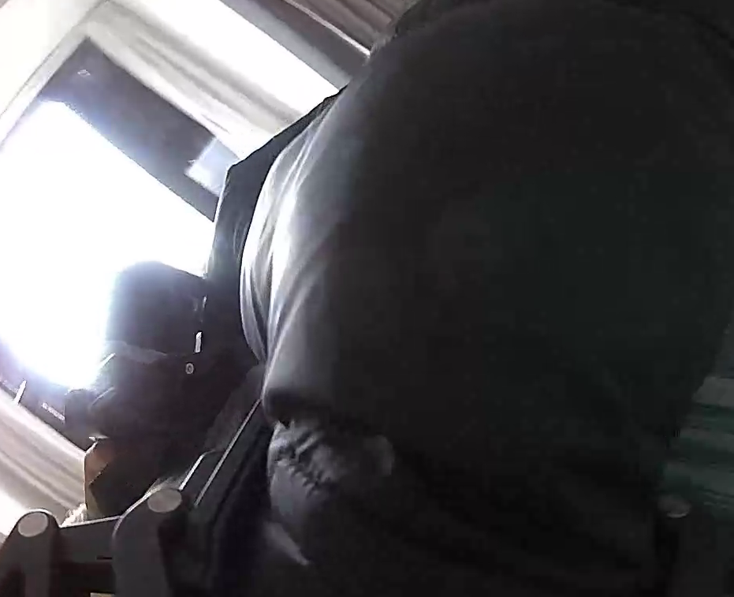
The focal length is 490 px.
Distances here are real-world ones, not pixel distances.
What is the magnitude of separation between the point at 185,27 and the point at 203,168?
84.0 cm

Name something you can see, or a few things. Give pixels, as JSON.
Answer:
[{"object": "bright window", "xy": [56, 236]}]

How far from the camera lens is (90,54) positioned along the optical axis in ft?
7.52

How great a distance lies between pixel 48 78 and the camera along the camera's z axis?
214.4cm

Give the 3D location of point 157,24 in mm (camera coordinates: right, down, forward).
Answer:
(-1206, -1488, 2205)

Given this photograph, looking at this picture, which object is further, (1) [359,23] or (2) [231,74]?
(2) [231,74]

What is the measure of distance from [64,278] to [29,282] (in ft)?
0.80

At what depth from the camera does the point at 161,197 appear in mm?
2616

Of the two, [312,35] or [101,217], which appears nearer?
[312,35]

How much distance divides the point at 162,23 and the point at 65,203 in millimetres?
1157

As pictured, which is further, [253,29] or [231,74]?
[231,74]

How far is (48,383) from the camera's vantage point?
2.48 m

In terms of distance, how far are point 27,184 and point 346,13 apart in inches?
80.81

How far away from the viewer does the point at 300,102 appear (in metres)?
2.34

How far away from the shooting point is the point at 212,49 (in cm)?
222.8

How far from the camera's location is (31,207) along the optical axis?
2.33m

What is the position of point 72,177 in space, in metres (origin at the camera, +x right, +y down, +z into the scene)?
(-1.743, -0.677, 2.403)

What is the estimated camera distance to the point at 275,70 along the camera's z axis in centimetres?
216.6
